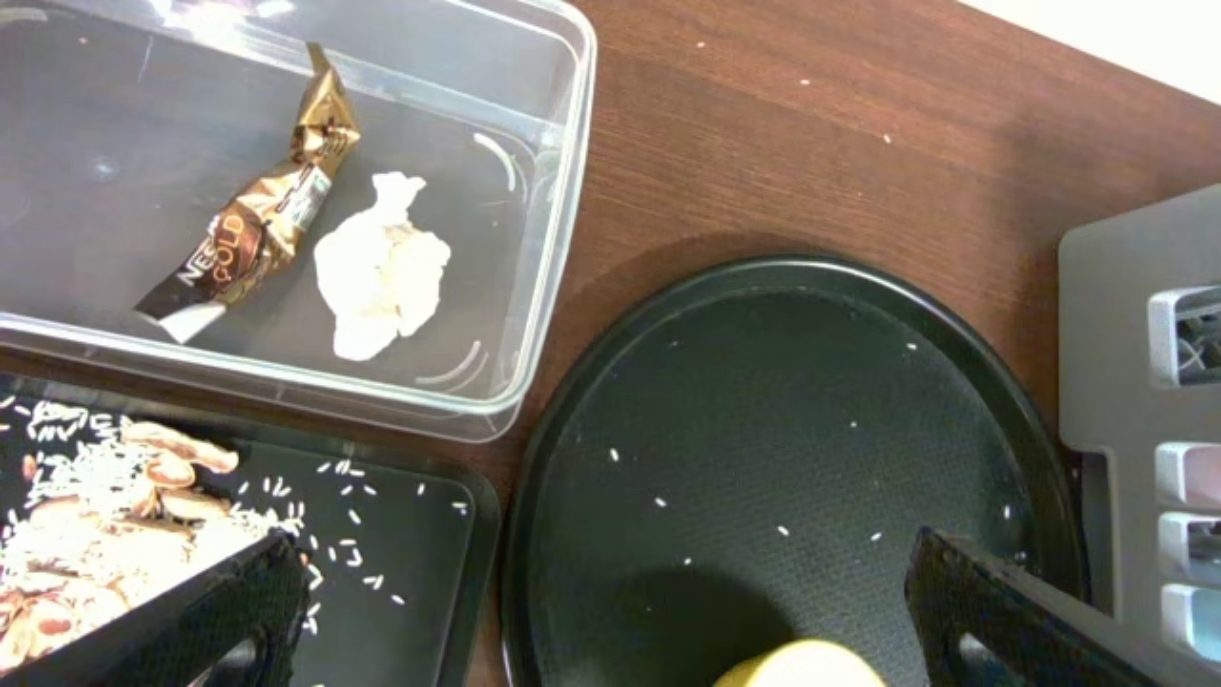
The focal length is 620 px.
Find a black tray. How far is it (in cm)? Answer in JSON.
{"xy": [804, 407], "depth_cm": 37.9}
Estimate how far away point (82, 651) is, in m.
0.061
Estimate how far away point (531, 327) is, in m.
0.281
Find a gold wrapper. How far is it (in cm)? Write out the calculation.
Location: (248, 249)
Opposite edges: (177, 338), (343, 88)
Size in pixels = sqrt((343 - 177)**2 + (338 - 88)**2) = 300 px
True size ~ 14.0 cm
Depth = focal length * true size / size in pixels = 620 * 14.0 / 300 = 28.9 cm
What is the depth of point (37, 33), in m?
0.312
